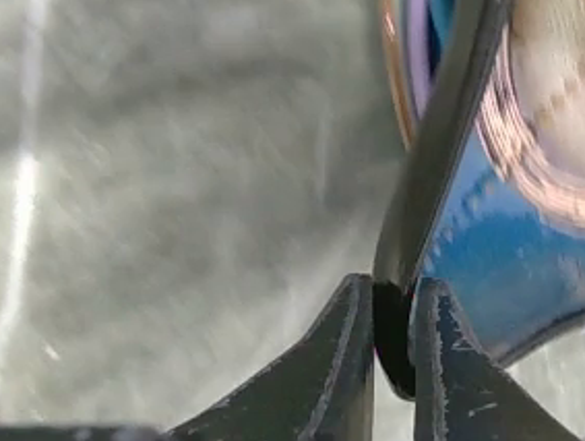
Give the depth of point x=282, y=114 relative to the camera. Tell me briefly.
22.6cm or so.
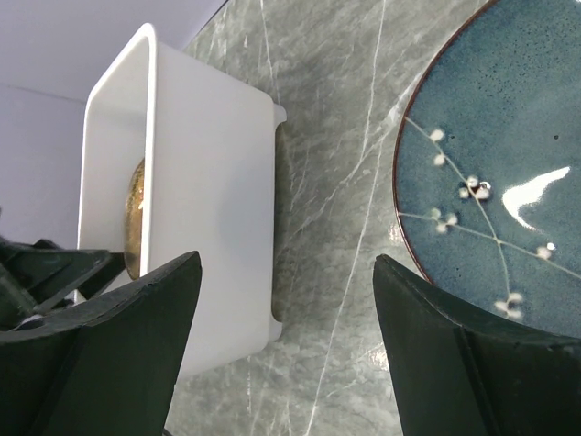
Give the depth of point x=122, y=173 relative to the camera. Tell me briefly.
52.7cm or so.
